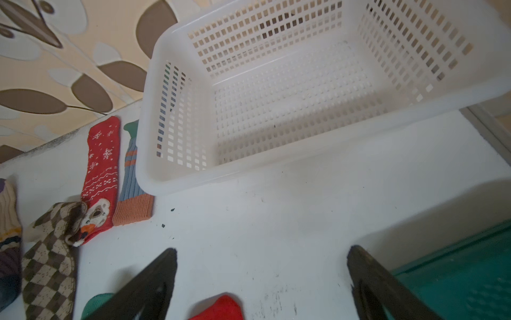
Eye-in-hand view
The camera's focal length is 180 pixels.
Q1. How far are the gripper fingertips from the basket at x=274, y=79 (mm)? Digits only.
A1. 303

Q2. How far laterally do the gripper fingers have to travel to be aligned with the red sock at x=100, y=184 (mm)?
A2. left: 300

Q3. How far does the TCP still need to travel forward to reach the level of the red sock at x=100, y=184 (mm)? Digits only.
A3. 219

